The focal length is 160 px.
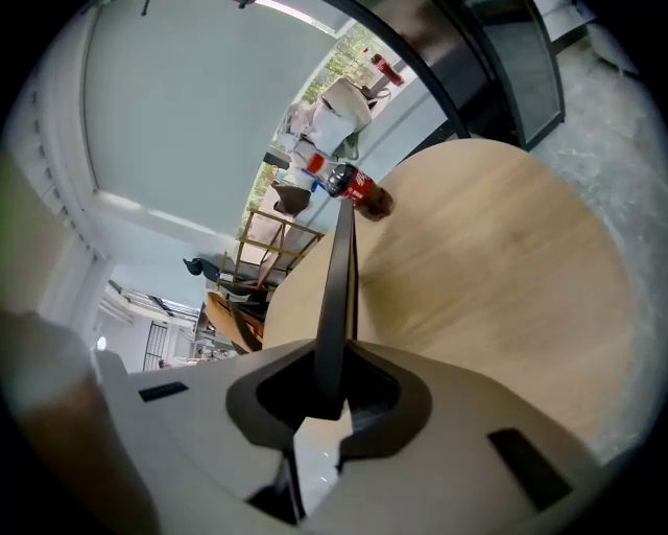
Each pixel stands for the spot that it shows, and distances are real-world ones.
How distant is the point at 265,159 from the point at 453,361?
1.25 meters

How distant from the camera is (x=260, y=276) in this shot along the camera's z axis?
1.28 metres

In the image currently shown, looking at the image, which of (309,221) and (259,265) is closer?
(309,221)

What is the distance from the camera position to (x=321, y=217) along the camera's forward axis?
3.550ft

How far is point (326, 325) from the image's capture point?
9.5 centimetres

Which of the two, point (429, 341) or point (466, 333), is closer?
point (466, 333)

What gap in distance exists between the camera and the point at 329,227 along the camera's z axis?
1162 mm

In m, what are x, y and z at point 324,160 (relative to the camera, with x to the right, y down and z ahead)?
(-0.015, -0.150, 0.204)

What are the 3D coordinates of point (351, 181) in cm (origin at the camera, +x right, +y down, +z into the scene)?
(2.4, -12.3, 21.7)

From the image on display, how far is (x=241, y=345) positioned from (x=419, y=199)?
4.160 feet

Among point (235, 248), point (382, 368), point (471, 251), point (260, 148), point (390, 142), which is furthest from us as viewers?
point (235, 248)

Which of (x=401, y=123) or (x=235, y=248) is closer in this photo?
(x=401, y=123)

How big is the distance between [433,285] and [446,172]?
0.566ft

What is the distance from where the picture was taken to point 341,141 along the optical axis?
0.61m

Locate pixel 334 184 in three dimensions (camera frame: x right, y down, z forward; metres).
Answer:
(0.000, -0.117, 0.218)

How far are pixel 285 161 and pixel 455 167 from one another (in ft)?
3.47

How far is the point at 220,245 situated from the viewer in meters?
1.32

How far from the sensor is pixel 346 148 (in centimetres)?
61.4

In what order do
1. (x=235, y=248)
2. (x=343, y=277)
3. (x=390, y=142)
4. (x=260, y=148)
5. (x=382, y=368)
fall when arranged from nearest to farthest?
(x=382, y=368)
(x=343, y=277)
(x=390, y=142)
(x=260, y=148)
(x=235, y=248)

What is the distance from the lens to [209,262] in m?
1.19

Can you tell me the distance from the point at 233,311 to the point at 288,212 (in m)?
0.69

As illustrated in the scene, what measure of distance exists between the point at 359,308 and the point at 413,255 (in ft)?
0.41

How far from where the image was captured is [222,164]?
0.85m
